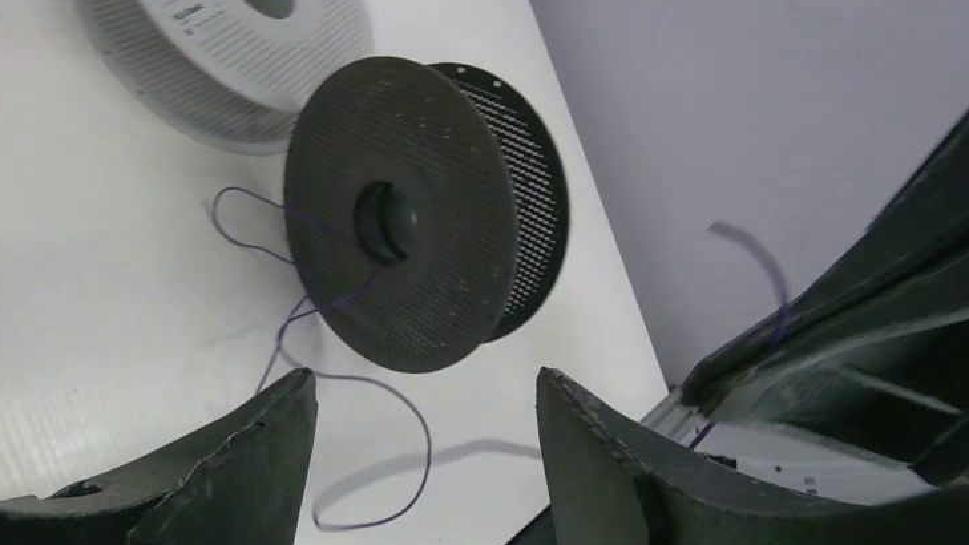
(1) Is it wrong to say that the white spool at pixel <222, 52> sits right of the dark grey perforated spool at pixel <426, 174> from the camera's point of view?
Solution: yes
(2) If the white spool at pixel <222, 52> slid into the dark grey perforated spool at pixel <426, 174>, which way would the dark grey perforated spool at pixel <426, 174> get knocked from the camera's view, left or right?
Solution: right
